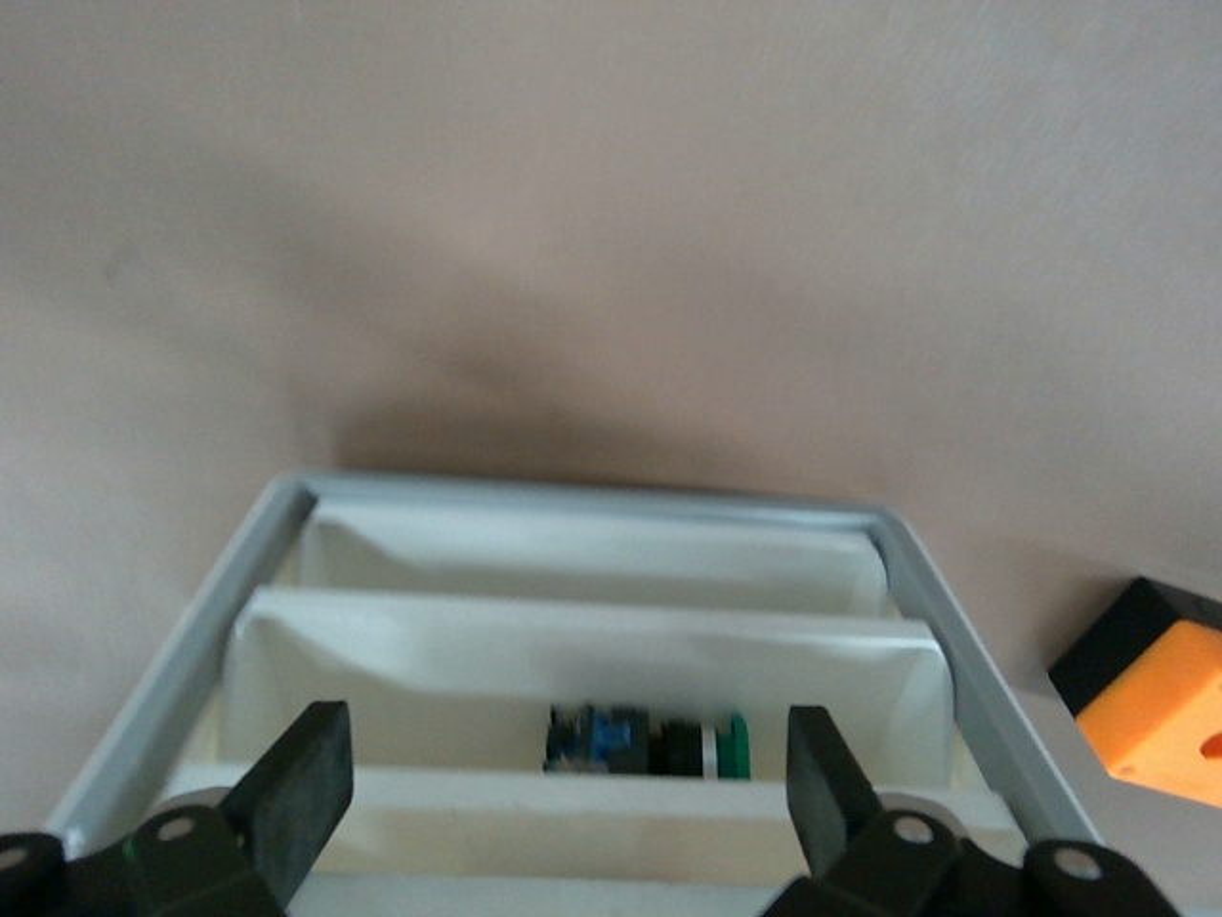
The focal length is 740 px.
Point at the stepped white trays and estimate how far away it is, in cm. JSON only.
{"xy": [575, 572], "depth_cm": 33.8}
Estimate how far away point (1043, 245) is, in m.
0.284
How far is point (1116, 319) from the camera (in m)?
0.300
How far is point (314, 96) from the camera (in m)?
0.260
